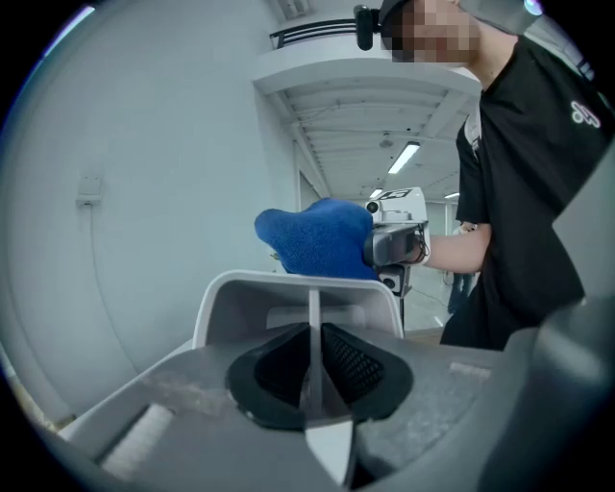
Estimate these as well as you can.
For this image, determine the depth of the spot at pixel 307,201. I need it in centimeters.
around 313.7 centimeters

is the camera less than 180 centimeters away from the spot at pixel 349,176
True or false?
false

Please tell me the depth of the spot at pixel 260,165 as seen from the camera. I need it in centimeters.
around 100.4 centimeters

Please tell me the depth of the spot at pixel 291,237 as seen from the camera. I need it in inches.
around 3.6 inches

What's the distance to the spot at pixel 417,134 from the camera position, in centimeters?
around 149.9 centimeters

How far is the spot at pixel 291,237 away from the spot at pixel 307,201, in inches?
around 127.4 inches

